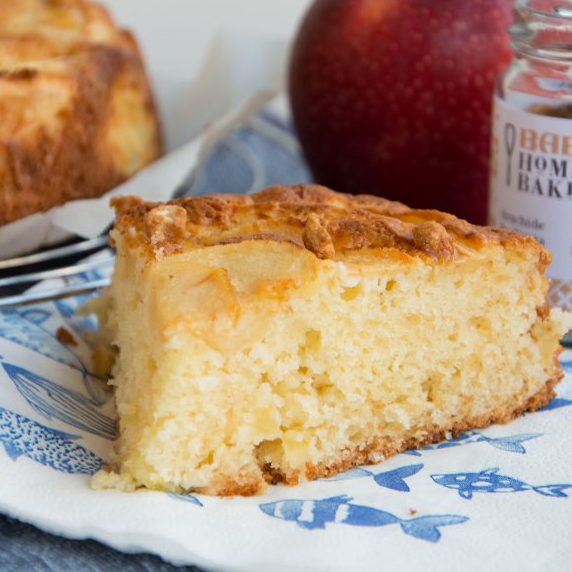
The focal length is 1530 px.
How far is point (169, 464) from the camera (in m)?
0.34
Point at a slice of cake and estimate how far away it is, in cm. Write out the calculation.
Pixel: (314, 334)
Edge pixels: (118, 354), (570, 314)
Size in the image = √((570 - 118)² + (354 - 314)²) = 454 px
Physical size ≈ 10.8 cm
Depth = focal length × physical size / size in the image = 1530 × 10.8 / 454 = 36.4 cm
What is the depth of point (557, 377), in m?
0.39
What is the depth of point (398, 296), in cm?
36.4
